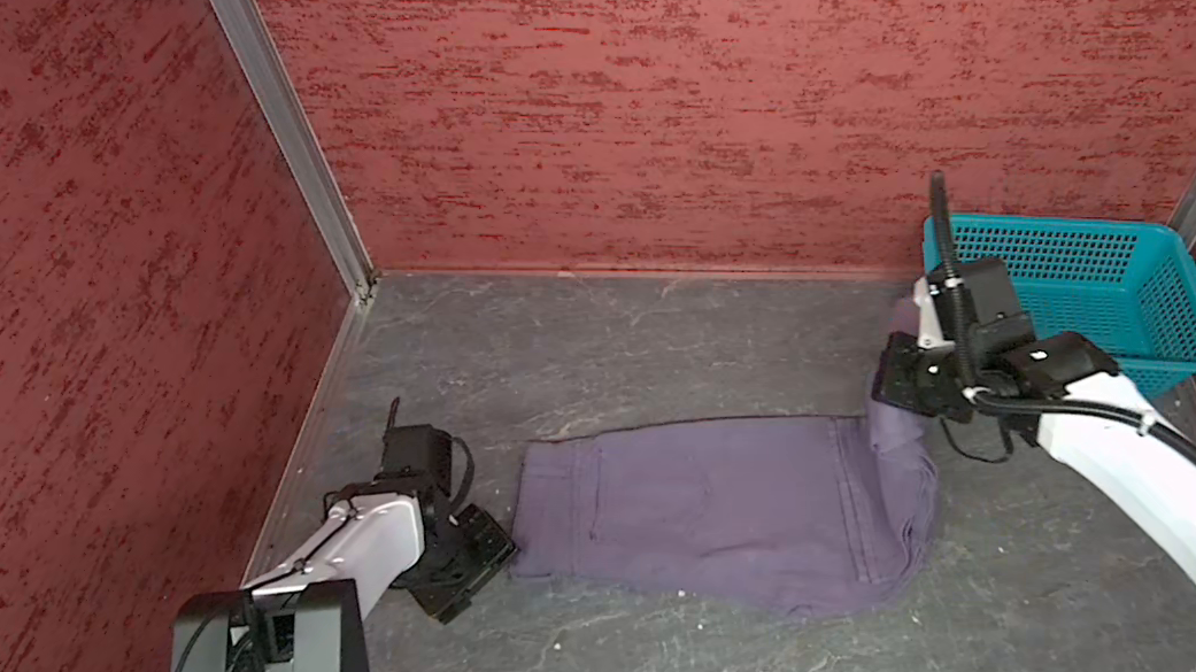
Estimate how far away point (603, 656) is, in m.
0.884
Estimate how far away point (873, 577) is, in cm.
91.9
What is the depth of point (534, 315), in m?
1.194
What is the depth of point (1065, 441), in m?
0.588
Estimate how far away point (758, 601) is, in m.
0.914
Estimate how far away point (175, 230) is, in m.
0.856
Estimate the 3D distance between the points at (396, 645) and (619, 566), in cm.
24.8
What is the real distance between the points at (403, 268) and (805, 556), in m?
0.757
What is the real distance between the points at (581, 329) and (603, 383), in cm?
10.6
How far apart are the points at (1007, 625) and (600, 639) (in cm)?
44.2
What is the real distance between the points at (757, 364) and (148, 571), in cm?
72.1
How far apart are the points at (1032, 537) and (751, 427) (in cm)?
35.9
